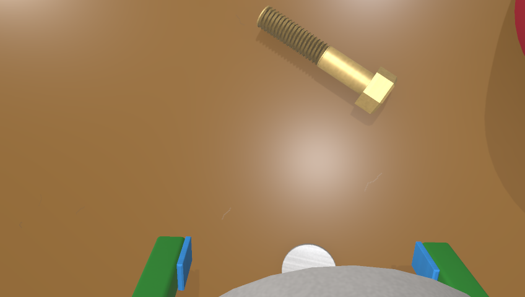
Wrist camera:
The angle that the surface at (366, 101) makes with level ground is 60 deg.
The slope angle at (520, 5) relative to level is 82 deg.
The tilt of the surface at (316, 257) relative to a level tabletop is 0 deg.
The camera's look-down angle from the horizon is 82 deg.
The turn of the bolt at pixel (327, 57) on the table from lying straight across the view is 35 deg.
